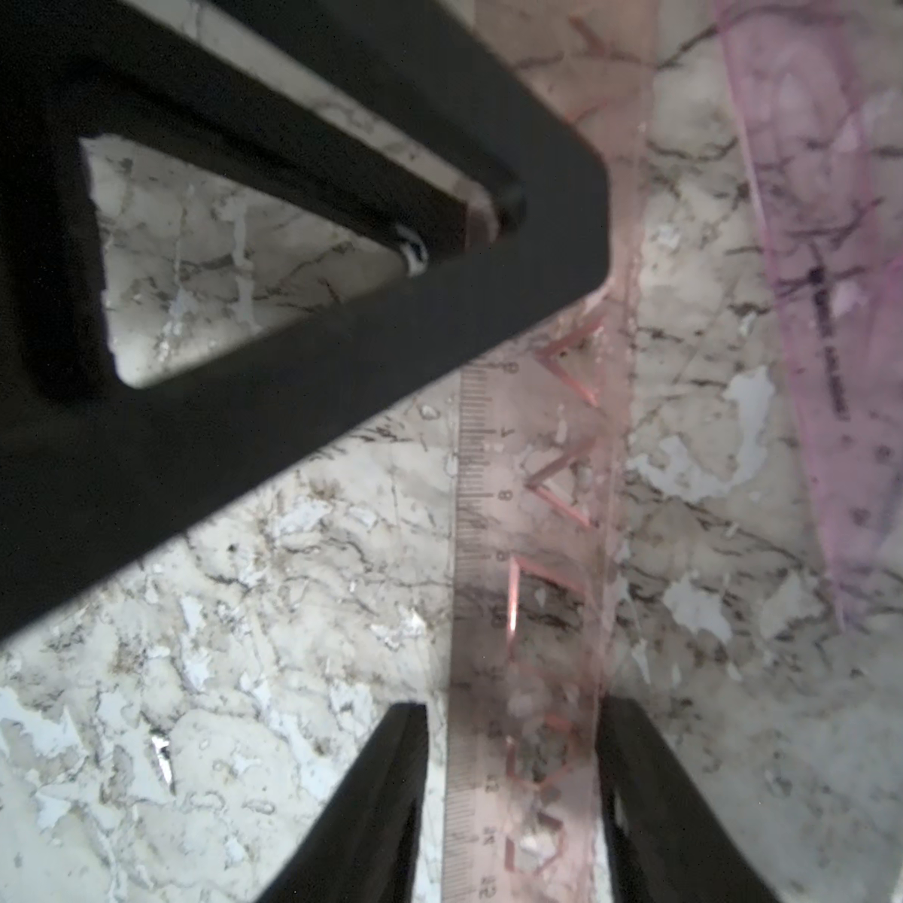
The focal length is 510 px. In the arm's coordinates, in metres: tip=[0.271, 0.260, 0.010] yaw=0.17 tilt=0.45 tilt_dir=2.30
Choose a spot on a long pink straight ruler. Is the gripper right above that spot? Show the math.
Long pink straight ruler: pixel (538, 694)
Going straight down, the gripper lands at: (511, 714)
Error right in the image ≈ 0.005 m
Error up in the image ≈ 0.005 m
Image right, in the arm's axes = (cos(yaw), sin(yaw)) = (cos(0.17), sin(0.17)) = (0.986, 0.169)
Image up, in the arm's axes = (-sin(yaw), cos(yaw)) = (-0.169, 0.986)
Move = error right × image right + error up × image up = 0.005 × (0.986, 0.169) + 0.005 × (-0.169, 0.986) = (0.004, 0.006) m
New position = tip + move = (0.271, 0.260) + (0.004, 0.006) = (0.275, 0.266) m
Distance to move = √(0.004² + 0.006²) = 0.007 m
Lined up (within 0.02 m)? 0.007 < 0.02, so yes
